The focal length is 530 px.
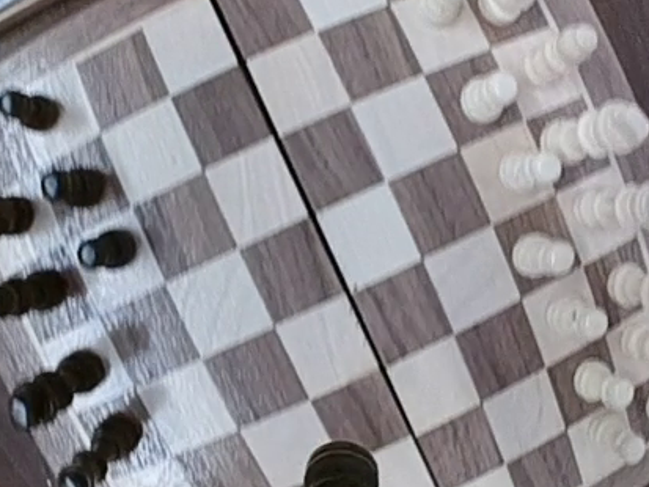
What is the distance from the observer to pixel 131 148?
18.5 centimetres

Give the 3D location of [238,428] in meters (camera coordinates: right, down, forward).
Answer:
(-0.033, 0.069, 0.191)

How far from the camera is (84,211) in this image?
18.5 centimetres

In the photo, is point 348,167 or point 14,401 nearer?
point 14,401

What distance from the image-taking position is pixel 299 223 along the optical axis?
0.188 metres

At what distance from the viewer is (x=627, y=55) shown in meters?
0.217

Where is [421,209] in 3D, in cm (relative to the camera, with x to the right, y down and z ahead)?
(3.5, -1.2, 19.0)

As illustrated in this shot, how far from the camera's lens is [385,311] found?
19.0 centimetres

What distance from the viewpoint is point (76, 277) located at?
186 mm

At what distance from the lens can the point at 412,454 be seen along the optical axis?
19.3 cm

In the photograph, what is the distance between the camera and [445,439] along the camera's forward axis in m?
0.193

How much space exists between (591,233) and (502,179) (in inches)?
1.77

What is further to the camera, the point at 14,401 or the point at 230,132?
the point at 230,132

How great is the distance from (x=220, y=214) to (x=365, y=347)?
0.232 ft

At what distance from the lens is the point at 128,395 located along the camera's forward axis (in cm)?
18.9

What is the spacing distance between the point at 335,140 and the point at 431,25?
58 millimetres

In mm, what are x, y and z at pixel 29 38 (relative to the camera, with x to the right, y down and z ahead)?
(-134, -94, 206)

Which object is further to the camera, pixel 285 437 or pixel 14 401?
pixel 285 437

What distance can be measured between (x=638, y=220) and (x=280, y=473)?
0.158m

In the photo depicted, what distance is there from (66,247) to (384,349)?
12.5 cm

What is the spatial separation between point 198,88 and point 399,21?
0.078 metres
